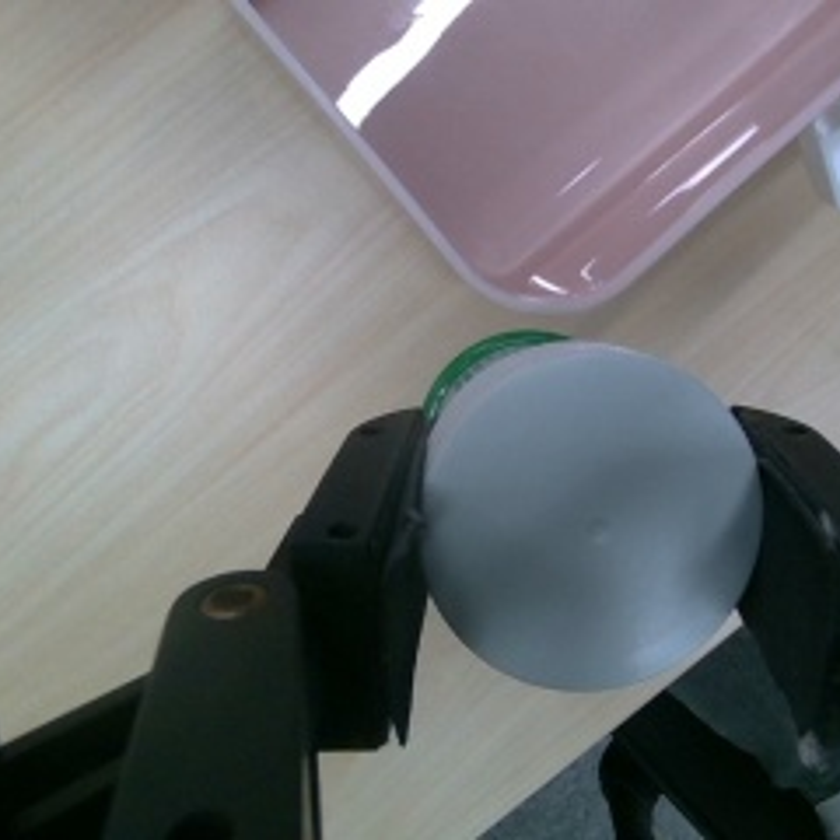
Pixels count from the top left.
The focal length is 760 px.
Say the depth of the round grey-lidded container at column 586, row 516. A rough figure will do. Approx. 9 cm.
Is the width of the round grey-lidded container at column 586, row 516 above 7 cm? (Y/N) N.
